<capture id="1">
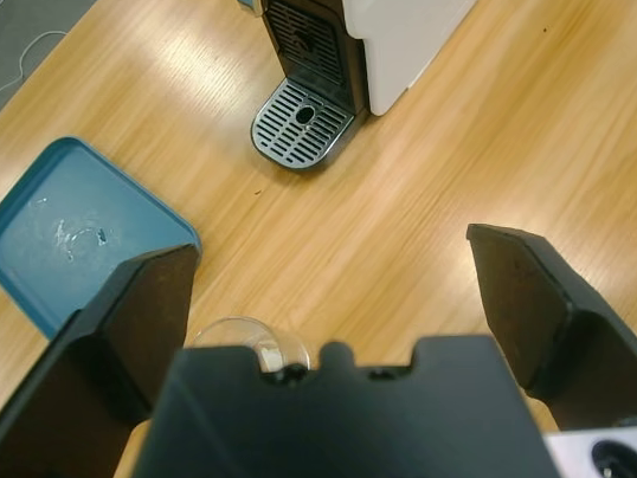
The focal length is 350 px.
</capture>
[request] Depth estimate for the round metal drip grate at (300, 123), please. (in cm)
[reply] Around 33.6 cm.
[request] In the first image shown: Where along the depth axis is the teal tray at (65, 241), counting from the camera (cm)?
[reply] 37.9 cm or so.
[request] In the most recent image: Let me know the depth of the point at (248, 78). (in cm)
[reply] Around 39.7 cm.
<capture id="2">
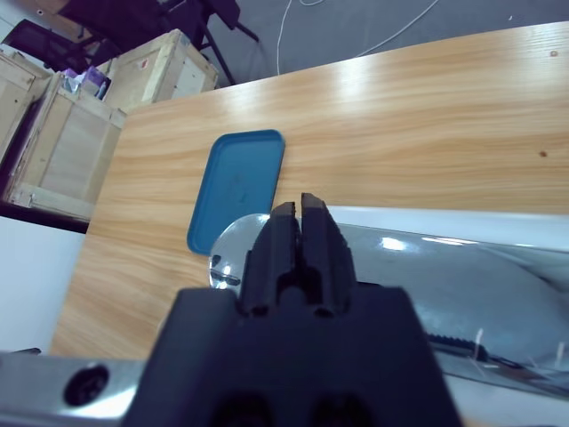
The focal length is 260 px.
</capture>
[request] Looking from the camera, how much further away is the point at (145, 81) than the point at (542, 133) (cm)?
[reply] That's about 101.6 cm.
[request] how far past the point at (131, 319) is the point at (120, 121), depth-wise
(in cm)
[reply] by 49.7 cm
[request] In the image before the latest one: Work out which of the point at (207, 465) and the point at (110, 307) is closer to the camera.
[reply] The point at (207, 465) is in front.
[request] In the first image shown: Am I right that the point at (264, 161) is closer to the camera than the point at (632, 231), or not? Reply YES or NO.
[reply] NO
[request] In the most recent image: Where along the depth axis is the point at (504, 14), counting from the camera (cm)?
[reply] I'd say 110.4 cm.
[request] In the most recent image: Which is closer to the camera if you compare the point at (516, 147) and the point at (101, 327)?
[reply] The point at (516, 147) is closest.
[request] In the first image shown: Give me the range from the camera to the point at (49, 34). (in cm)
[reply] Somewhere near 171.7 cm.
